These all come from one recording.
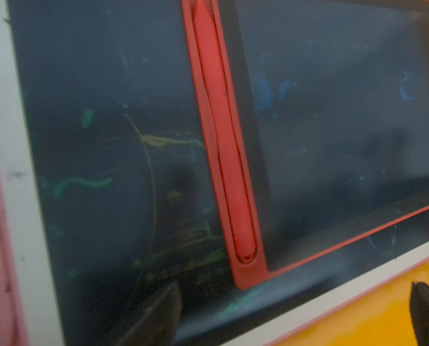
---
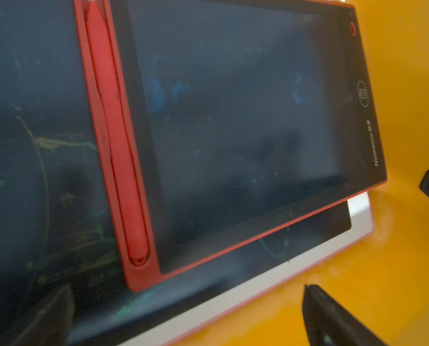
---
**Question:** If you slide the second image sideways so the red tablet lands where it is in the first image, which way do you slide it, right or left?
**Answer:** right

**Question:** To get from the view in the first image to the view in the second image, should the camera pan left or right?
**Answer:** right

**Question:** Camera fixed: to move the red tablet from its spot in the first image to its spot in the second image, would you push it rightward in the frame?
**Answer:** no

